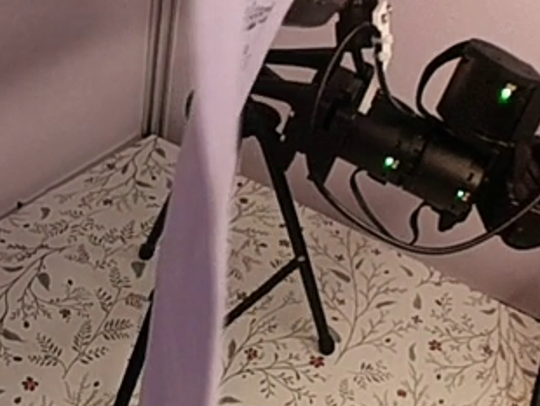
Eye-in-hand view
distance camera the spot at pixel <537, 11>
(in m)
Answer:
0.672 m
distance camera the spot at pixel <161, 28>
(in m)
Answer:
0.923 m
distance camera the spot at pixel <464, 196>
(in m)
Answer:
0.420 m
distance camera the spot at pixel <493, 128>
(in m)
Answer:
0.395 m
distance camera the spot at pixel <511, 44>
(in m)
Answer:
0.706 m
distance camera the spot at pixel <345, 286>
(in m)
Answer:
0.774 m
